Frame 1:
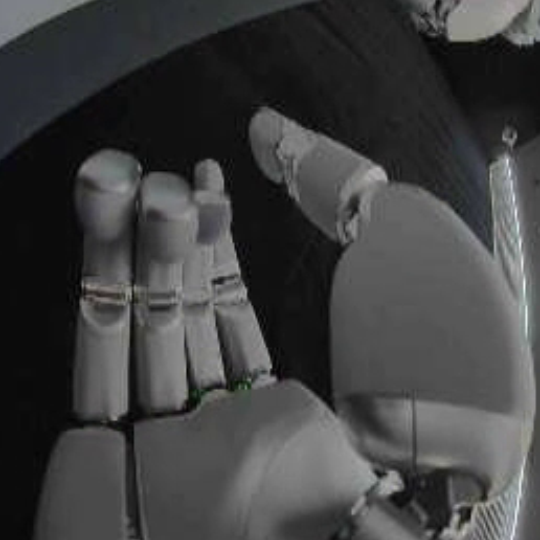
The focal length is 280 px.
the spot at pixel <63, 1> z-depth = 0.14 m
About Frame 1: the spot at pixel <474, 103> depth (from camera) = 2.41 m
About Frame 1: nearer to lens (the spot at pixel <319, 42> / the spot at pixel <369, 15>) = the spot at pixel <319, 42>
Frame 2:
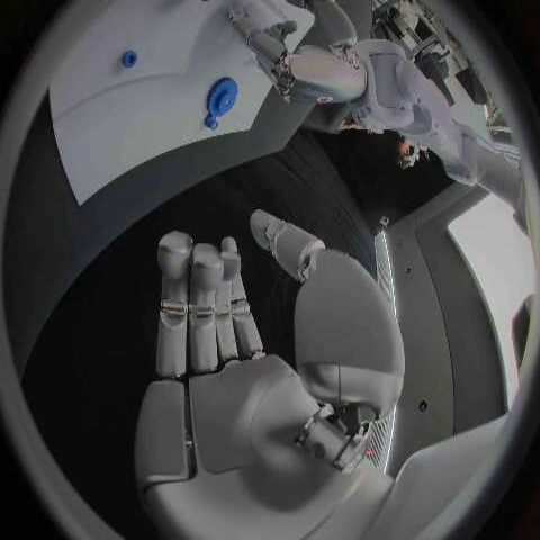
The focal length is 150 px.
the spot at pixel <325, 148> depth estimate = 2.38 m
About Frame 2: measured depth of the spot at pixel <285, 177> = 1.34 m
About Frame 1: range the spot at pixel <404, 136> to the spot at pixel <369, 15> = 0.81 m
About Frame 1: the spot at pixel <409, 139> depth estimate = 1.52 m
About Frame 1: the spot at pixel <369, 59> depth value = 1.44 m
